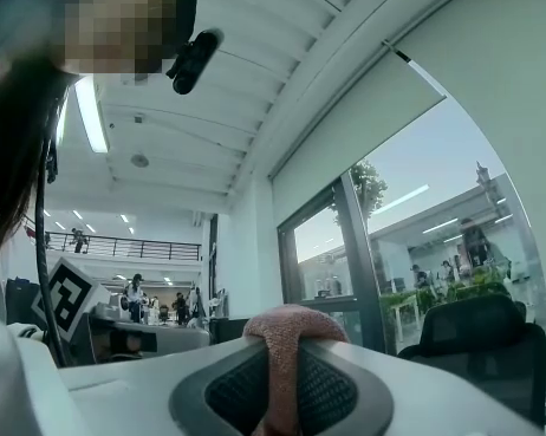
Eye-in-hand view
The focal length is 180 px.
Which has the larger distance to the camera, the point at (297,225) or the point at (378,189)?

The farther one is the point at (297,225).

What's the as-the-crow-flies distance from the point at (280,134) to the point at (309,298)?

Looks like 1.61 meters.

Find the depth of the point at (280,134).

Roughly 1.77 meters.

